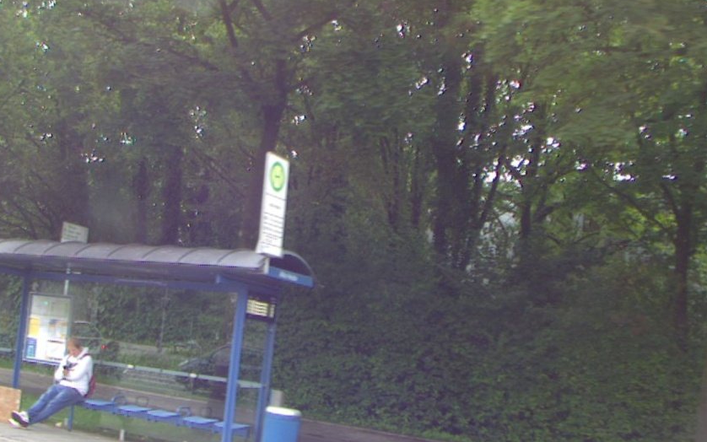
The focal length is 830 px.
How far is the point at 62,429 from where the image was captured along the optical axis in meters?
11.7

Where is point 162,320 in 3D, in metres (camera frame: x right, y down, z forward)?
(-4.78, 2.38, 20.42)

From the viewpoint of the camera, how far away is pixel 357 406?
17370mm

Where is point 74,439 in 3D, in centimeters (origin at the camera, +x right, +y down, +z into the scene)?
(-369, 278, 1048)

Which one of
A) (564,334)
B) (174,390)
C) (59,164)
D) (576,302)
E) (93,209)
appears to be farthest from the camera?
(93,209)

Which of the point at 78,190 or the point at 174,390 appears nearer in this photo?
the point at 174,390

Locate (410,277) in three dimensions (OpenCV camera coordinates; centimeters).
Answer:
(127, 123, 1906)

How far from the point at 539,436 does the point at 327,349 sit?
466 centimetres

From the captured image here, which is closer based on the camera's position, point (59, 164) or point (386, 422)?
point (386, 422)

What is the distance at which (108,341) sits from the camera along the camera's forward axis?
20451 millimetres

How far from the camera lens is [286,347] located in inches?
716

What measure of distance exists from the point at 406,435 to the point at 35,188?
12.0 m

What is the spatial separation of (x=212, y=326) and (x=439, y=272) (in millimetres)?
5407

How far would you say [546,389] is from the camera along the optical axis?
1611 centimetres

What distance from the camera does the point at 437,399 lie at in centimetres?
1692

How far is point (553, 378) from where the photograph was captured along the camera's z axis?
16.1 m

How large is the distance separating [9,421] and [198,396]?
733cm

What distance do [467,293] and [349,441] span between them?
4.72m

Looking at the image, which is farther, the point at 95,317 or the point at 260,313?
the point at 95,317

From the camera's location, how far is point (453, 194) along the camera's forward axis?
18.6 meters

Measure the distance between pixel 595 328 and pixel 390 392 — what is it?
13.5ft

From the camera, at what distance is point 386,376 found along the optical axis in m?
17.1

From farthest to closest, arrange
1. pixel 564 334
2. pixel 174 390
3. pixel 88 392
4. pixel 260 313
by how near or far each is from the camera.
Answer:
1. pixel 174 390
2. pixel 564 334
3. pixel 88 392
4. pixel 260 313
